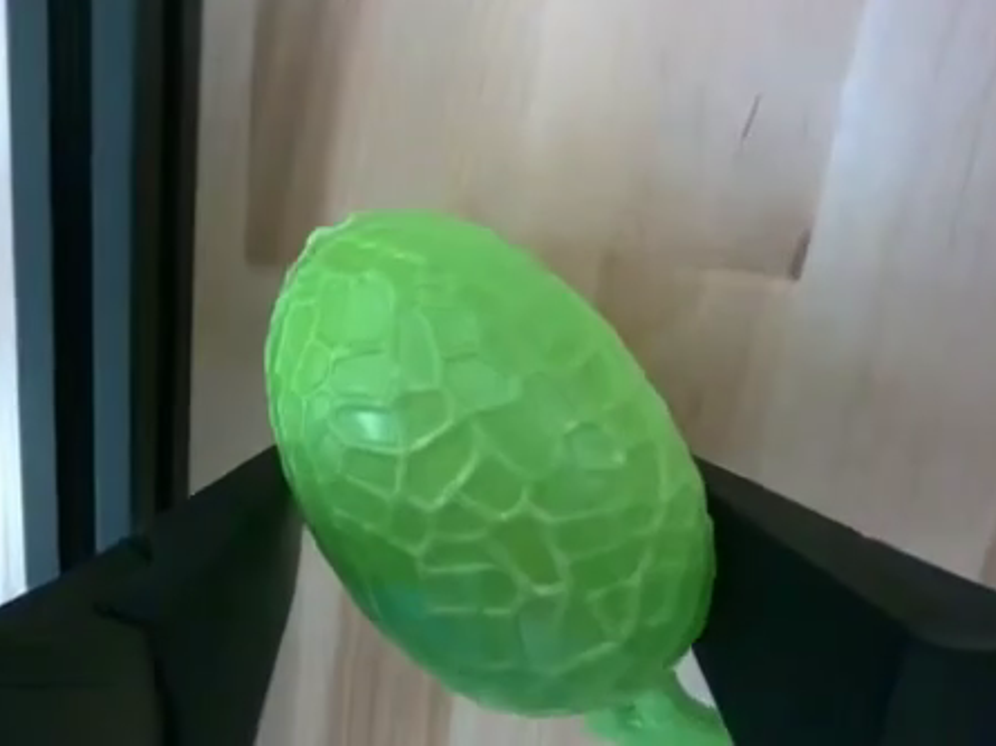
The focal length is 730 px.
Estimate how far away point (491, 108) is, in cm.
11.1
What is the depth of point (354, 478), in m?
0.081
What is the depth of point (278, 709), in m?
0.143
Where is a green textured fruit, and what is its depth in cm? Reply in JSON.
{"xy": [489, 467], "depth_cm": 7.6}
